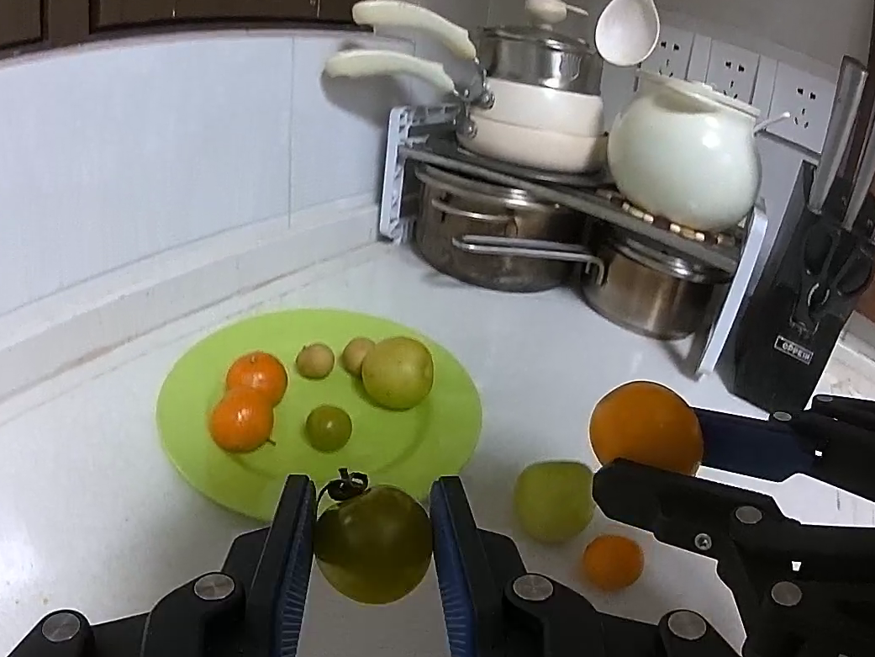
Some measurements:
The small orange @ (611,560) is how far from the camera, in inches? The depth is 9.4 inches.
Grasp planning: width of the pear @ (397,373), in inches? Looks like 1.9 inches.
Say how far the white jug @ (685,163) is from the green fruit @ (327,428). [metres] It comes to 0.354 metres.
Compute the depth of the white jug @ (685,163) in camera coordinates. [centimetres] It's about 34.9 centimetres away.
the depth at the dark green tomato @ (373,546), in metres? Maybe 0.104 metres.
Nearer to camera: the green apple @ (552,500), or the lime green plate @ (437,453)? That's the green apple.
